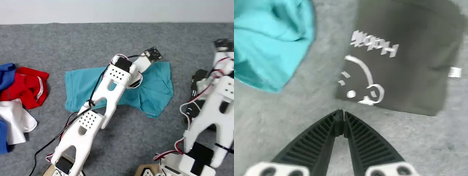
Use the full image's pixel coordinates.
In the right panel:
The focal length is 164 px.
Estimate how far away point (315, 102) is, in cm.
25.6
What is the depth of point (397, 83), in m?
0.243
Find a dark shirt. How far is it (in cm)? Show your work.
Location: (406, 62)
Endpoints: (349, 44), (456, 60)
Size in the image = sqrt((456 - 349)**2 + (60 - 44)**2) = 108 px
Actual size ~ 15.7 cm
Distance from the camera = focal length * actual size / size in the image = 164 * 15.7 / 108 = 23.8 cm
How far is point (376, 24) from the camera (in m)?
0.219
